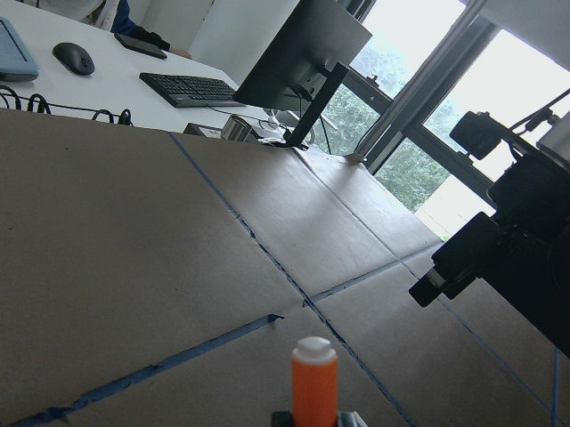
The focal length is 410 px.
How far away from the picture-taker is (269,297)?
54.7cm

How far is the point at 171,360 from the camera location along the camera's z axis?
1.268 feet

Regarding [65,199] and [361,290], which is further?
[361,290]

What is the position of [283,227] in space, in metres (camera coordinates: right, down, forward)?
(-0.003, 0.020, 0.726)

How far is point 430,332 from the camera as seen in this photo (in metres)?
0.74

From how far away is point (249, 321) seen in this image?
1.610ft

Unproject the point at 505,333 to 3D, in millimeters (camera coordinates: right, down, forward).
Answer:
(511, 273, 961)

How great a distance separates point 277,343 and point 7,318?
27.4cm

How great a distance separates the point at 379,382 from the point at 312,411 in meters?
0.45

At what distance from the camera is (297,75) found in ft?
3.69

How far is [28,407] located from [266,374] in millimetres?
224

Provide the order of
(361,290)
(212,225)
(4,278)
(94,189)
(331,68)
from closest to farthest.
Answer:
(4,278), (94,189), (212,225), (361,290), (331,68)

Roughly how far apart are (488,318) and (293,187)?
0.56 meters

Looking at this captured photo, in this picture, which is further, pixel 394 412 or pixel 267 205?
pixel 267 205

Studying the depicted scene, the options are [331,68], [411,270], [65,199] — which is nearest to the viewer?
[65,199]

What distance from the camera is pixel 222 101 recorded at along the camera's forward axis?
133.3cm

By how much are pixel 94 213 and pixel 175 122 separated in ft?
2.02

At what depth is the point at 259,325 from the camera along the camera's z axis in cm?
49.5

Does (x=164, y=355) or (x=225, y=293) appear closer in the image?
(x=164, y=355)

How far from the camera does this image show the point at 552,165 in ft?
1.17

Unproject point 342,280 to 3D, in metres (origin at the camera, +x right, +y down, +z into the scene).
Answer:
(0.096, 0.110, 0.700)

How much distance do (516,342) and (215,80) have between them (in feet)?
4.01

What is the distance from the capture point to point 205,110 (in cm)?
123.6
